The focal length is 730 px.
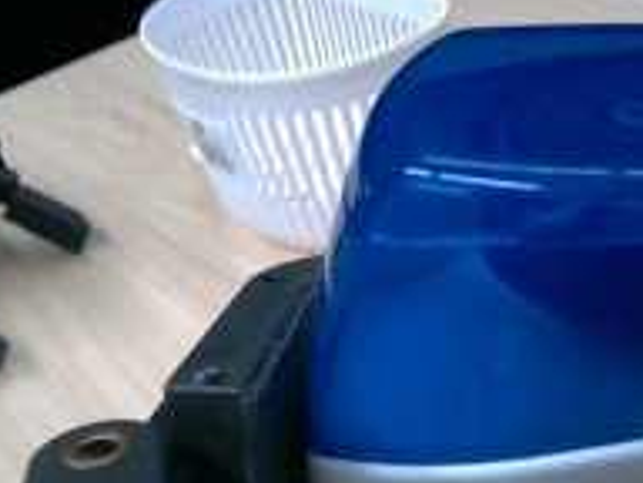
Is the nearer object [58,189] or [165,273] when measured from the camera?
[165,273]

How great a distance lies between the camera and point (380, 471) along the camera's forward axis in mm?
71

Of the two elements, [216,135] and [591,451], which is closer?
[591,451]

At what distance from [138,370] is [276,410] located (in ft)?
0.920

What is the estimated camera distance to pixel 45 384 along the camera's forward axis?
0.350m

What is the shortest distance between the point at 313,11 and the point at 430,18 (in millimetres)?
87

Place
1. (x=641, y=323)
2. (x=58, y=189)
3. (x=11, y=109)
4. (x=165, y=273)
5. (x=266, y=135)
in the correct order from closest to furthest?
(x=641, y=323), (x=266, y=135), (x=165, y=273), (x=58, y=189), (x=11, y=109)

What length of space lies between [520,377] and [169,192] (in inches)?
15.98

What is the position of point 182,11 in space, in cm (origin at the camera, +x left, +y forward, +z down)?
(7.0, 40.1, -11.9)

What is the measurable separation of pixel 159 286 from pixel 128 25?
2.605ft

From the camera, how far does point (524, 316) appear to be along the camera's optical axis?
0.195 ft

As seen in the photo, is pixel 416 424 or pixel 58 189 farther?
pixel 58 189

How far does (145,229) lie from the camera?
16.80 inches

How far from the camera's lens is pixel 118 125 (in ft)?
1.740

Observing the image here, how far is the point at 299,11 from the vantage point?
417 mm

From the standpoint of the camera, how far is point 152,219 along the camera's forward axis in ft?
1.421

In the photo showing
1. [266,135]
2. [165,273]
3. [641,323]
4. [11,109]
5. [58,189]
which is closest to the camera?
[641,323]

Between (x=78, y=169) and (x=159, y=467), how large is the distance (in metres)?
0.456

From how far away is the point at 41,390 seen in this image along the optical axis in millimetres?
348

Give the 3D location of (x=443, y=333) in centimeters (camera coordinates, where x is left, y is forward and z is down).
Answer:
(-1.1, 6.3, 0.8)

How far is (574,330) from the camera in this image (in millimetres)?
58

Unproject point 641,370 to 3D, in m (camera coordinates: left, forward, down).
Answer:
(-0.027, 0.058, 0.011)

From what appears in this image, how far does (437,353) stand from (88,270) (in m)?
0.369
